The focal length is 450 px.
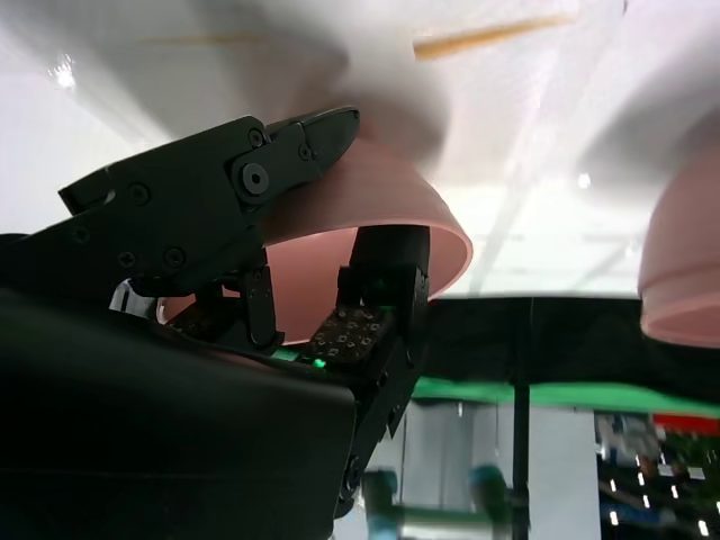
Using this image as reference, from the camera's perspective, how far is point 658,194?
242mm

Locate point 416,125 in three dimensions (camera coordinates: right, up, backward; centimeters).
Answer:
(2.3, 6.2, -18.7)

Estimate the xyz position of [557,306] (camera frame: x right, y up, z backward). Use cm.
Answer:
(37.5, -6.5, -85.4)

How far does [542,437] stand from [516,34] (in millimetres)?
1894

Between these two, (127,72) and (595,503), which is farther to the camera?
(595,503)

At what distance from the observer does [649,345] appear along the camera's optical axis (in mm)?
790

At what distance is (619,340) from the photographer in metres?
0.81

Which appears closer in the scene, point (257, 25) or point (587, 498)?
point (257, 25)

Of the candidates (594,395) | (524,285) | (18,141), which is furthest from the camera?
(594,395)

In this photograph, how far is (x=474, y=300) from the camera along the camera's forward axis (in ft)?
2.92

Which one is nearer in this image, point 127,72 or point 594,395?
point 127,72

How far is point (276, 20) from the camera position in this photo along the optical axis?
0.438ft

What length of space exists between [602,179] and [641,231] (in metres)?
0.10

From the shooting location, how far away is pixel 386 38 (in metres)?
0.14

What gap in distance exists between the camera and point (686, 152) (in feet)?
0.65

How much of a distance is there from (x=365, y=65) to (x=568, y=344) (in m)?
0.81

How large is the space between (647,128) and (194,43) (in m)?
0.18

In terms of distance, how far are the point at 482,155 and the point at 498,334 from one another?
72.4 cm

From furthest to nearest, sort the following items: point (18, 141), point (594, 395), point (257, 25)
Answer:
point (594, 395) > point (18, 141) > point (257, 25)

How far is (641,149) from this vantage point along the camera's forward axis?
0.20m

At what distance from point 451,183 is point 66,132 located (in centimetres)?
18.8

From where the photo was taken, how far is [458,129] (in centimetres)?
18.8

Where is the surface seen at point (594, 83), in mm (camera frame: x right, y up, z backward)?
(82, 67, -156)
